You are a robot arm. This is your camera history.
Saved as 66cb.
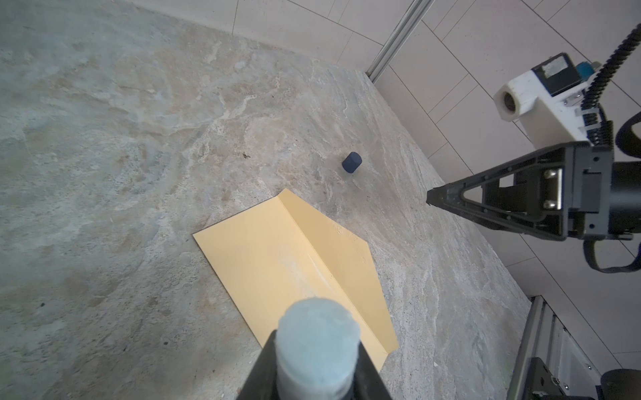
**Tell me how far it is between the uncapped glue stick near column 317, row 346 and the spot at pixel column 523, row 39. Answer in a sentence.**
The actual distance between the uncapped glue stick near column 317, row 346 and the spot at pixel column 523, row 39 is close to 73.2 cm.

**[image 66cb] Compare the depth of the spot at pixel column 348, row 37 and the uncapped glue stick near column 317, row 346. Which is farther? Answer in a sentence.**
Of the pair the spot at pixel column 348, row 37 and the uncapped glue stick near column 317, row 346, the one farther out is the spot at pixel column 348, row 37.

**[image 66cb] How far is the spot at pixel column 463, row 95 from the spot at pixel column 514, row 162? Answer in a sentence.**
distance from the spot at pixel column 463, row 95 to the spot at pixel column 514, row 162 is roughly 52.5 cm

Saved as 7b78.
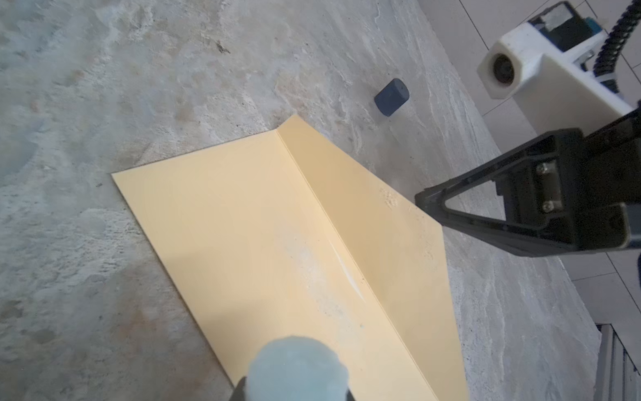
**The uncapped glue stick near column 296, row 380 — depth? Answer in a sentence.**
The uncapped glue stick near column 296, row 380 is at a depth of 5.9 cm.

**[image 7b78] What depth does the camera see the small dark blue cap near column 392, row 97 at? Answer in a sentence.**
The z-distance from the camera to the small dark blue cap near column 392, row 97 is 30.9 cm.

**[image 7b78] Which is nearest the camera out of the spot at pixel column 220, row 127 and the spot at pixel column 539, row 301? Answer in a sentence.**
Weighing the spot at pixel column 220, row 127 against the spot at pixel column 539, row 301 for camera distance, the nearer is the spot at pixel column 220, row 127.

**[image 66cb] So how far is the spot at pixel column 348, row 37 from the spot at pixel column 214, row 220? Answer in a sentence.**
The spot at pixel column 214, row 220 lies at a distance from the spot at pixel column 348, row 37 of about 60.4 cm.

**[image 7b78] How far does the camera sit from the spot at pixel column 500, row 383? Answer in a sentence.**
From where the picture was taken, the spot at pixel column 500, row 383 is about 25.0 cm away.

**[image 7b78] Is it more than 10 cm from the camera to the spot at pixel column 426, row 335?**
Yes

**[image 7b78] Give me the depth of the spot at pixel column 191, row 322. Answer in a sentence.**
As far as I can tell, the spot at pixel column 191, row 322 is 11.3 cm from the camera.

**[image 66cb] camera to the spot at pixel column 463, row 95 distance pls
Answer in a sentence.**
The spot at pixel column 463, row 95 appears at a camera distance of 57.6 cm.

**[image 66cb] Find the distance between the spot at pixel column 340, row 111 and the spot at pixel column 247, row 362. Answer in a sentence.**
The distance from the spot at pixel column 340, row 111 to the spot at pixel column 247, row 362 is 45.9 cm.

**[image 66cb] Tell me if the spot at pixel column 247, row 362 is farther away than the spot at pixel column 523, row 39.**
No

